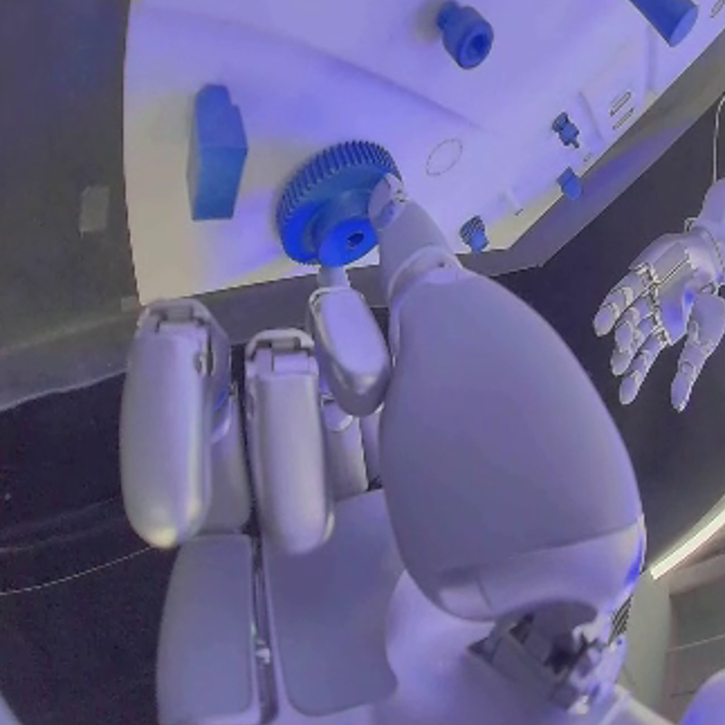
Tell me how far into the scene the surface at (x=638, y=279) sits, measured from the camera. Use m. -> 0.219 m from the camera.
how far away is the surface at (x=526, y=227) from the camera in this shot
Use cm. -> Approximately 34.6 cm.
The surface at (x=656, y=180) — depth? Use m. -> It's roughly 0.417 m from the lens.
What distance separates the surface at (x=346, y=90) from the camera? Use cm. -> I'd say 9.7 cm.
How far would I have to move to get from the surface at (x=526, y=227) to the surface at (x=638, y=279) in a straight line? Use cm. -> Looks like 16.4 cm.
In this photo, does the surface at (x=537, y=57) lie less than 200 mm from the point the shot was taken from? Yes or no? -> yes
